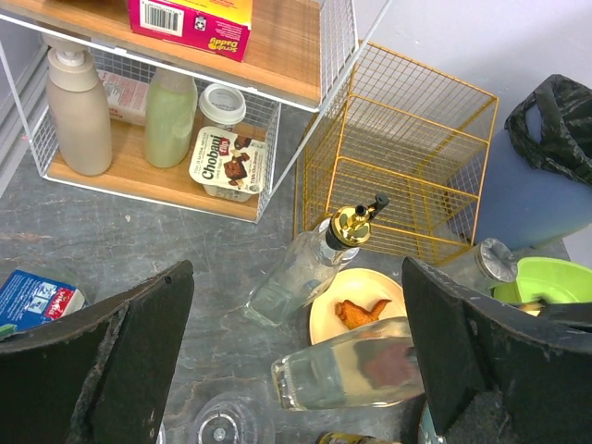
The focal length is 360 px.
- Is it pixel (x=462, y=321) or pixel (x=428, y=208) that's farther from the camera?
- pixel (x=428, y=208)
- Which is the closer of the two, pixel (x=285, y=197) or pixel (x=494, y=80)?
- pixel (x=285, y=197)
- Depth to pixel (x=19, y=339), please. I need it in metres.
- around 0.074 m
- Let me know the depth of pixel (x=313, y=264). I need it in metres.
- around 0.343 m
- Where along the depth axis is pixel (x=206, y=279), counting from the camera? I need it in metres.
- around 0.504 m
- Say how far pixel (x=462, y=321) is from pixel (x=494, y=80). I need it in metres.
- around 0.780 m
